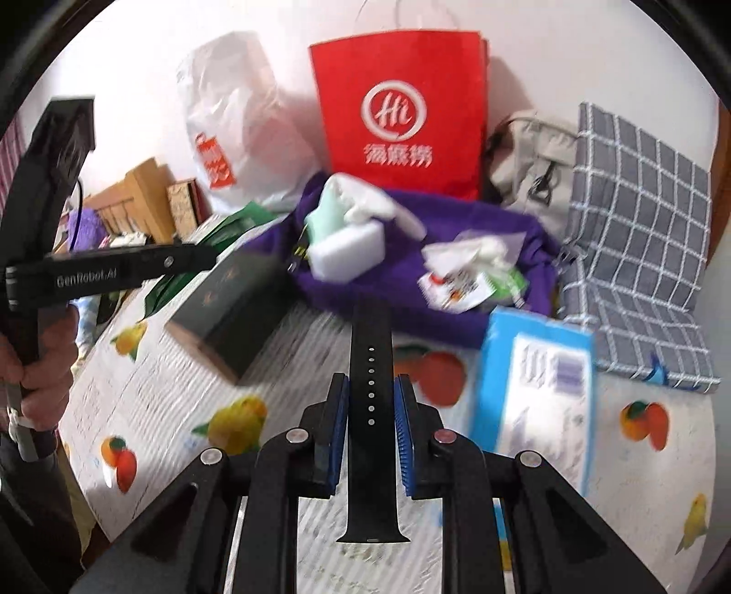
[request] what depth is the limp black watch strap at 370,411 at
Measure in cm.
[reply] ~11.6cm.
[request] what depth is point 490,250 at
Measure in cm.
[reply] ~25.6cm.
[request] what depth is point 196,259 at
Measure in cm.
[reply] ~15.2cm.
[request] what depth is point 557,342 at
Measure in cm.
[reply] ~16.9cm.
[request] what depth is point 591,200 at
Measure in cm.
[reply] ~21.7cm.
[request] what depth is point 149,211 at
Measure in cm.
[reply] ~67.6cm.
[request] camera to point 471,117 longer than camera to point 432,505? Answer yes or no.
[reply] Yes.
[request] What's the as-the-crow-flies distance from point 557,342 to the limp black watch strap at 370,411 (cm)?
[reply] ~14.5cm.
